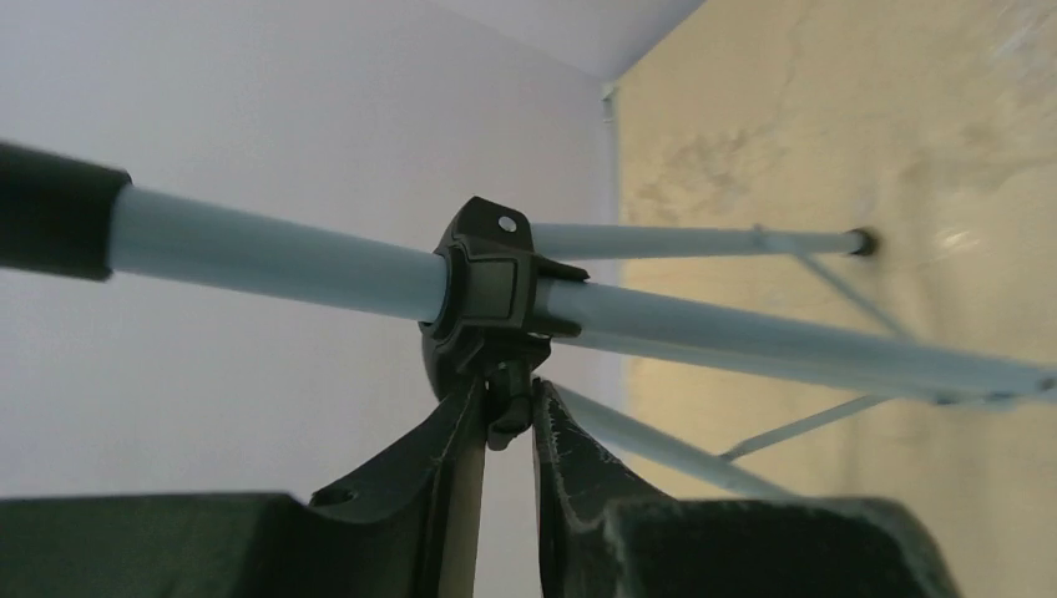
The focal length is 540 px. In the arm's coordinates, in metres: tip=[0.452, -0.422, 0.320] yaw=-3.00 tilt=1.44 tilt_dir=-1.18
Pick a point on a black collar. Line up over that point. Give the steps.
Black collar: at (489, 287)
Spot straight below the gripper: (1005, 469)
Error right in the image ≈ 0.024 m, ignoring height (the point only appears left of the landing spot because of the viewpoint)
Error up in the image ≈ 0.018 m
Image right, in the arm's axes = (cos(yaw), sin(yaw)) = (cos(-3.00), sin(-3.00)) = (-0.990, -0.141)
Image up, in the arm's axes = (-sin(yaw), cos(yaw)) = (0.141, -0.990)
Move = error right × image right + error up × image up = 0.024 × (-0.990, -0.141) + 0.018 × (0.141, -0.990) = (-0.021, -0.021) m
Goal = tip + move = (0.452, -0.422) + (-0.021, -0.021) = (0.431, -0.443) m
Distance to move = √((-0.021)² + (-0.021)²) = 0.030 m
Lined up before moving (within 0.02 m)? 0.030 ≥ 0.02, so no
